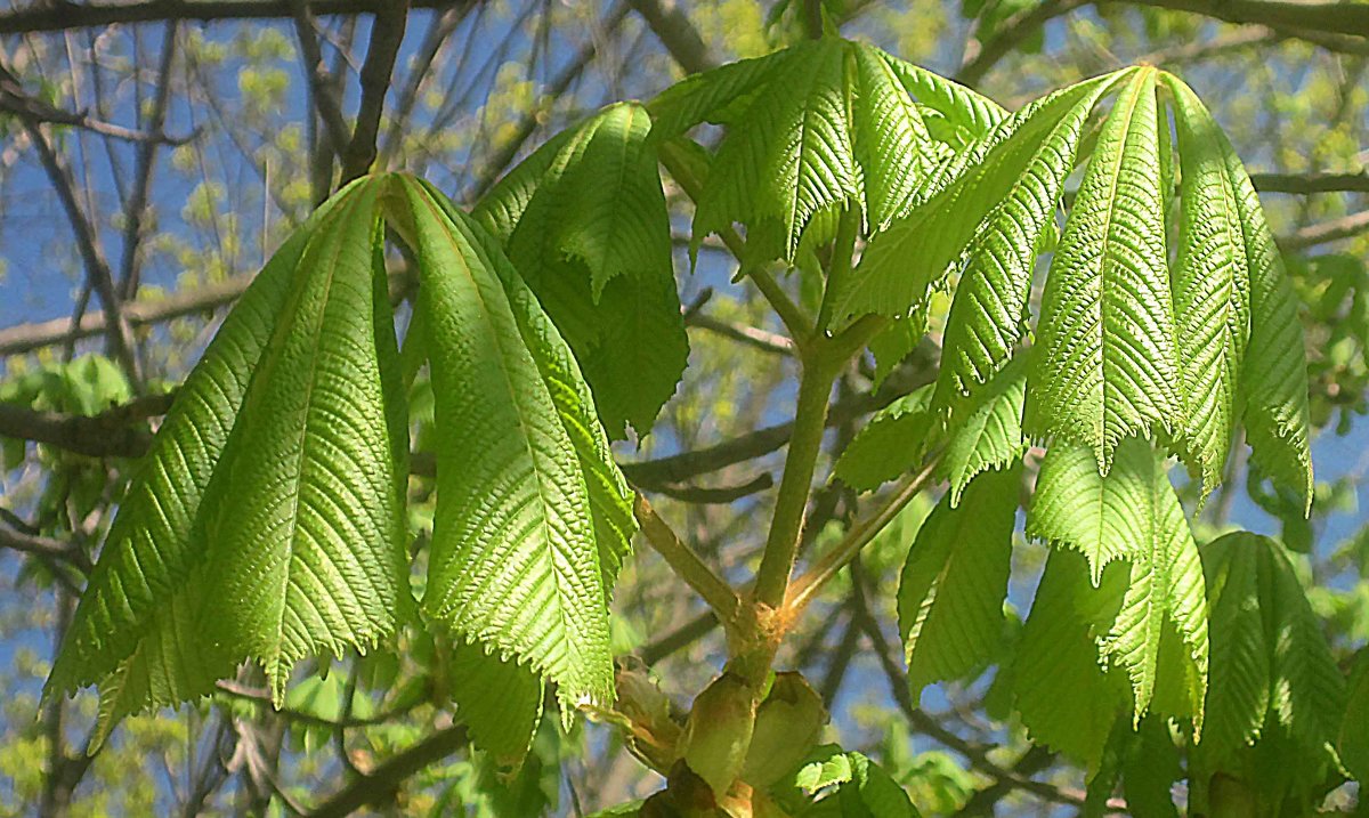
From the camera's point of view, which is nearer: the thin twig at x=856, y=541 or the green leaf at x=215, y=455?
Closer: the green leaf
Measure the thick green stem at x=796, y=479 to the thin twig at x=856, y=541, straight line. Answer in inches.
Around 0.6 inches.
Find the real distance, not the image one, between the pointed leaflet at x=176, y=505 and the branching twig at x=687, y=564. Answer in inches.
Around 3.9 inches.
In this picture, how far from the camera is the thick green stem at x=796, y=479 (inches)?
Estimated at 14.9 inches.
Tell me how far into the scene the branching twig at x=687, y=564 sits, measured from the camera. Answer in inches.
Somewhere near 14.5 inches.
